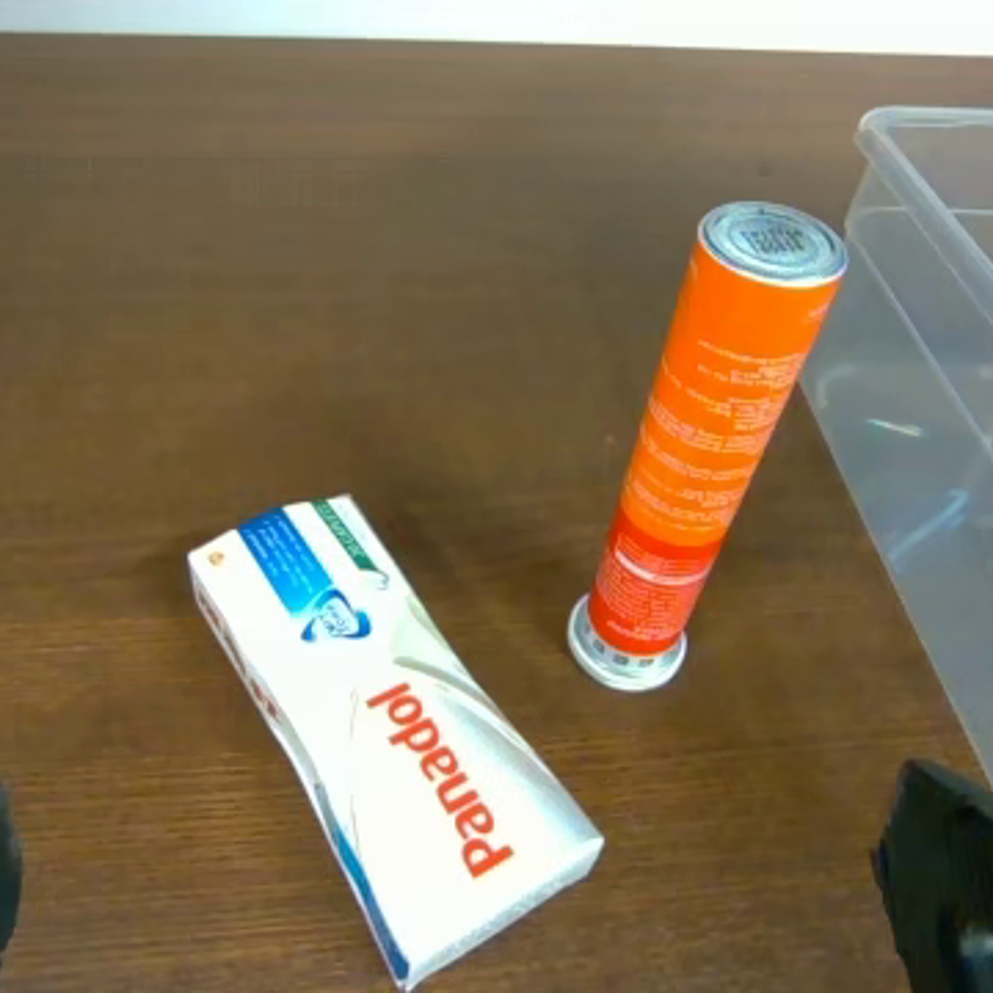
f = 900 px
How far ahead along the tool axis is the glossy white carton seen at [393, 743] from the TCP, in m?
0.090
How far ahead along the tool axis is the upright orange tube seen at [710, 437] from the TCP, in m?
0.101
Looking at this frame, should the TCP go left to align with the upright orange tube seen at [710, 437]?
No.
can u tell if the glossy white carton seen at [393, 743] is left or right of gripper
left
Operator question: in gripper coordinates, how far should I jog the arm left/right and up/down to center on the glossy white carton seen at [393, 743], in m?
left by 0.014 and down by 0.070
